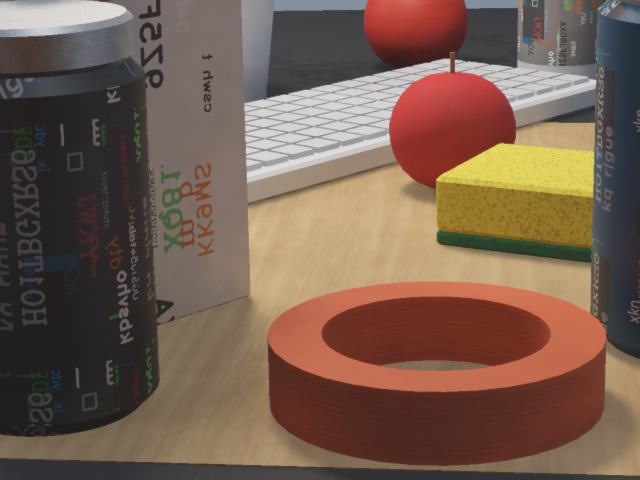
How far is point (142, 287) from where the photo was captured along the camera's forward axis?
1.806 feet

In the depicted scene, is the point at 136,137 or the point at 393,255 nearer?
the point at 136,137

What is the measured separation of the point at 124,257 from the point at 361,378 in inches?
3.34

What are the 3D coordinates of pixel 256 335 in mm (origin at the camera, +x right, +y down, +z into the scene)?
(-24, 36, 637)

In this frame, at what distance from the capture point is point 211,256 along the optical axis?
66.4 centimetres

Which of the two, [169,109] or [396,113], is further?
[396,113]

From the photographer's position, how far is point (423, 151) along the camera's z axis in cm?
81.6

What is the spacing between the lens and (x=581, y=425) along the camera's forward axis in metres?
0.536

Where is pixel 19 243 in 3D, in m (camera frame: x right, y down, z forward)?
(-0.092, 0.001, 0.522)

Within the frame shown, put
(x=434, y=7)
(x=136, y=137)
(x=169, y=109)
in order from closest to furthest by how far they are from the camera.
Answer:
(x=136, y=137), (x=169, y=109), (x=434, y=7)

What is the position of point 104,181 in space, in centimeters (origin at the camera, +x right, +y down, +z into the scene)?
(-6.7, -1.8, 52.7)

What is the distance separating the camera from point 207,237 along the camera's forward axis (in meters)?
0.660

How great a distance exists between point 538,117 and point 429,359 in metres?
0.407

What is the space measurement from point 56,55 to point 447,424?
0.531 feet

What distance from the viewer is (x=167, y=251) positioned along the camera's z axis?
64.6 cm

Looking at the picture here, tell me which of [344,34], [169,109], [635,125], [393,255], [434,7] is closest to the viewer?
[635,125]

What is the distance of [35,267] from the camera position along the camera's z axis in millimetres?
524

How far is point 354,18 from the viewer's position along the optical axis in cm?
140.6

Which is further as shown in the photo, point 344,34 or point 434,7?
point 344,34

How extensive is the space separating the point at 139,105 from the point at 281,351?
0.091 m

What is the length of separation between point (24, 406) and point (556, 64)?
627 millimetres

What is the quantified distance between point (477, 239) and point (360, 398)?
0.767 feet

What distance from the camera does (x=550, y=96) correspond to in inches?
39.23
